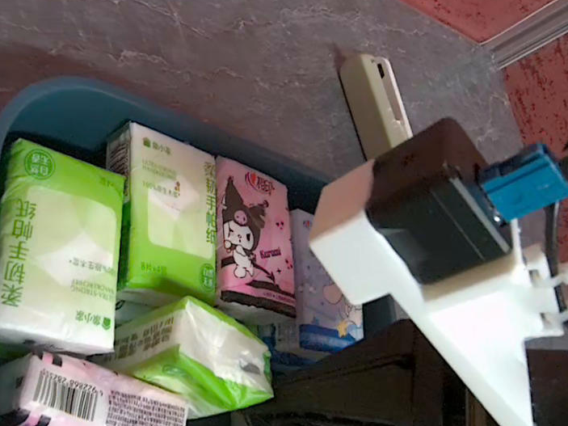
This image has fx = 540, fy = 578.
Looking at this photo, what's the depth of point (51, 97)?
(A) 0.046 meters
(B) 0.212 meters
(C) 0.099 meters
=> (B)
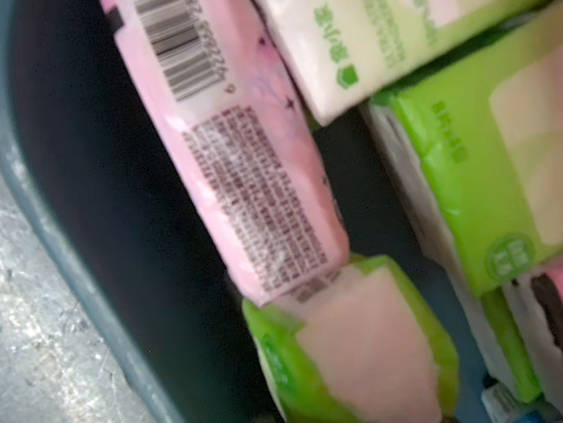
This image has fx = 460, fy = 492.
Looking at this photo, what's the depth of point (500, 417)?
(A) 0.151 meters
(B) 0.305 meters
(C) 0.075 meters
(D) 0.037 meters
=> (A)
